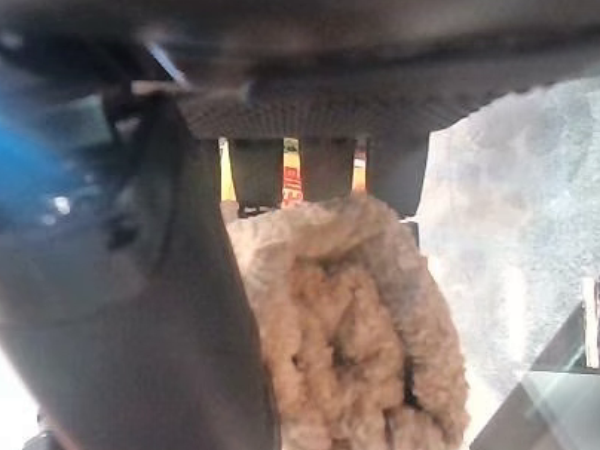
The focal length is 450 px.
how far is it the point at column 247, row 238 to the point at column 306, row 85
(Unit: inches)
1.4 in
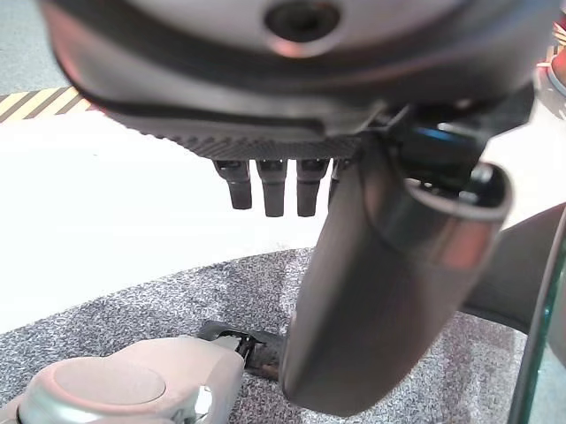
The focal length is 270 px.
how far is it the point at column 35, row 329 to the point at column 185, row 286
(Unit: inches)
8.8 in
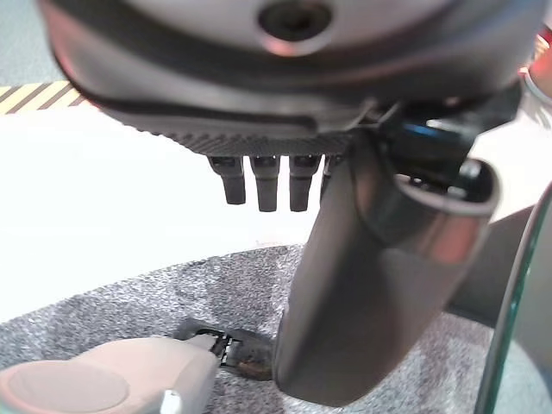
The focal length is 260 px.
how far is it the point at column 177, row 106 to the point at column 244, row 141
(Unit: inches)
0.9 in
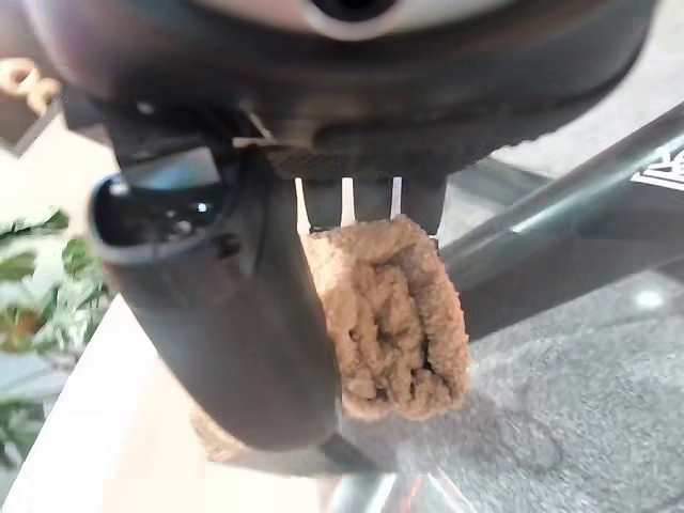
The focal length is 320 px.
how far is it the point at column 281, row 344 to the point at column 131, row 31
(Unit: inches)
2.1 in
